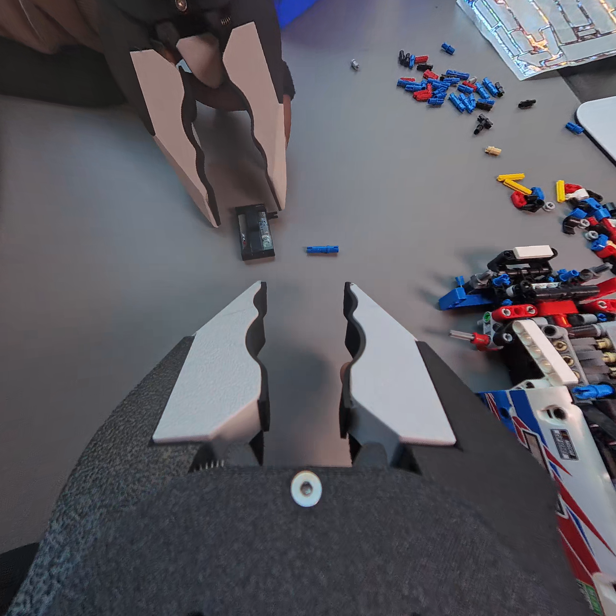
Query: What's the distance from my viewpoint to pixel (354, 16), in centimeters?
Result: About 31 cm from the camera.
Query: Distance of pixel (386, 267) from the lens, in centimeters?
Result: 19 cm, roughly.
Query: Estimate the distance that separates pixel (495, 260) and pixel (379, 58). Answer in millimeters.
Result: Just about 270 mm.
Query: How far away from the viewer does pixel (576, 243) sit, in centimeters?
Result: Roughly 21 cm.
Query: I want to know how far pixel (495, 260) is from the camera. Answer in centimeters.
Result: About 18 cm from the camera.
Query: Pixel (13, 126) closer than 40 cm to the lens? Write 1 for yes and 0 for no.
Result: 1
